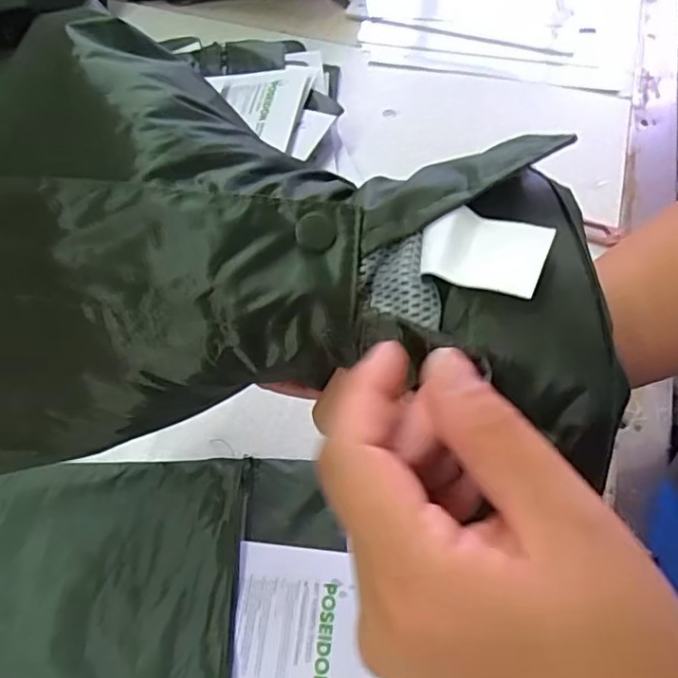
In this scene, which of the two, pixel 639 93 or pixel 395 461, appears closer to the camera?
pixel 395 461

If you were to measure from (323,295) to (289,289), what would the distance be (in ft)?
0.039

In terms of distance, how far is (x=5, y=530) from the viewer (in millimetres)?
378

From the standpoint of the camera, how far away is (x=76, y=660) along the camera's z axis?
34.3 cm

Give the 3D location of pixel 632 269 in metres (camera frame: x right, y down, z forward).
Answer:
(0.154, -0.037, 0.316)

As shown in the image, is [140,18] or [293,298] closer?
[293,298]

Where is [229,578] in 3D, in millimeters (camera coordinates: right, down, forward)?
(-68, 148, 369)

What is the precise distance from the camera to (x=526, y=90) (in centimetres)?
67.0

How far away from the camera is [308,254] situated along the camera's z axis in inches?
8.04

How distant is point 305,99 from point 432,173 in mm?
391

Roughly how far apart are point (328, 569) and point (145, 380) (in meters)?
0.210

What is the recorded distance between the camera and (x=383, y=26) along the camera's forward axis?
0.740 metres

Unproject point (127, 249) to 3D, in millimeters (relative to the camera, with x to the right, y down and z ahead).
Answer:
(-75, -32, 206)

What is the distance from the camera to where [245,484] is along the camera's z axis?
1.300 feet

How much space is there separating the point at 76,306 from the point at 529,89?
0.616 metres

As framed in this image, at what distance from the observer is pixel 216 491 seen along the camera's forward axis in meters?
0.396

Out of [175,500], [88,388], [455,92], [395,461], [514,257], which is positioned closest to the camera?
[395,461]

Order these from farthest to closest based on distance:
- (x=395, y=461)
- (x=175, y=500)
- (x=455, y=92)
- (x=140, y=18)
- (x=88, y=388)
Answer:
(x=140, y=18)
(x=455, y=92)
(x=175, y=500)
(x=88, y=388)
(x=395, y=461)

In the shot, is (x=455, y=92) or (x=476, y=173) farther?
(x=455, y=92)

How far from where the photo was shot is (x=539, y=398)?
0.196 m

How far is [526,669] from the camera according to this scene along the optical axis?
0.130 metres

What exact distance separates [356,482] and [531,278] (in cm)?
8.8
